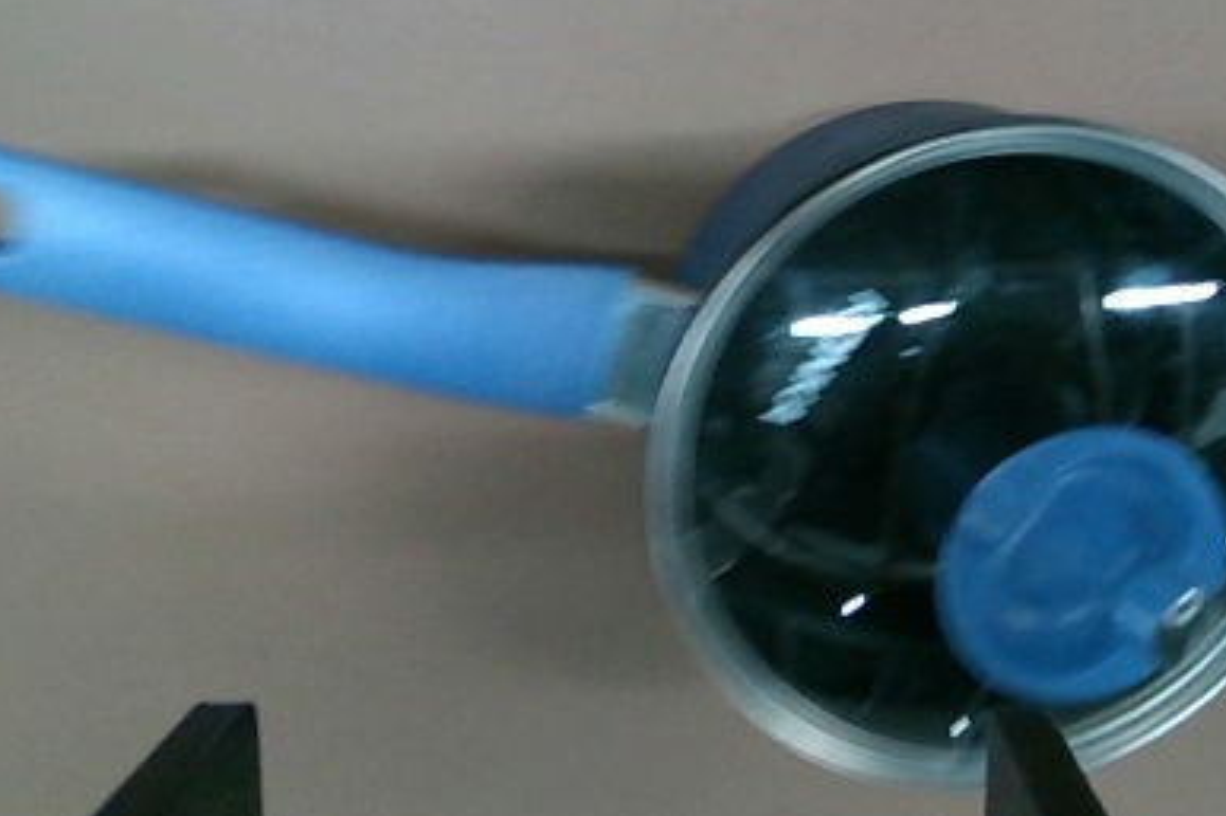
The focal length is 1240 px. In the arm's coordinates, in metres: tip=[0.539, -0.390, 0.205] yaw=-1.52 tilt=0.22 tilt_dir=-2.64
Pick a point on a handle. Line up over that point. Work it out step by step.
Handle: at (481, 331)
Where the gripper would land: (607, 374)
Gap right in the image ≈ -0.028 m
Gap up in the image ≈ 0.015 m
Image right, in the arm's axes = (cos(yaw), sin(yaw)) = (cos(-1.52), sin(-1.52)) = (0.051, -0.999)
Image up, in the arm's axes = (-sin(yaw), cos(yaw)) = (0.999, 0.051)
Move = gap right × image right + gap up × image up = -0.028 × (0.051, -0.999) + 0.015 × (0.999, 0.051) = (0.014, 0.029) m
Goal = tip + move = (0.539, -0.390) + (0.014, 0.029) = (0.553, -0.361) m
Length of the move = √(0.014² + 0.029²) = 0.032 m
Lined up to begin with (within 0.02 m)? 0.032 ≥ 0.02, so no
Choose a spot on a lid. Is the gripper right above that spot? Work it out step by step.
Lid: at (1017, 388)
Where the gripper would land: (607, 374)
Gap right in the image ≈ 0.099 m
Gap up in the image ≈ -0.007 m
Image right, in the arm's axes = (cos(yaw), sin(yaw)) = (cos(-1.52), sin(-1.52)) = (0.051, -0.999)
Image up, in the arm's axes = (-sin(yaw), cos(yaw)) = (0.999, 0.051)
Move = gap right × image right + gap up × image up = 0.099 × (0.051, -0.999) + (-0.007) × (0.999, 0.051) = (-0.002, -0.099) m
Goal = tip + move = (0.539, -0.390) + (-0.002, -0.099) = (0.537, -0.489) m
Length of the move = √((-0.002)² + (-0.099)²) = 0.099 m
Lined up (within 0.02 m)? 0.099 ≥ 0.02, so no
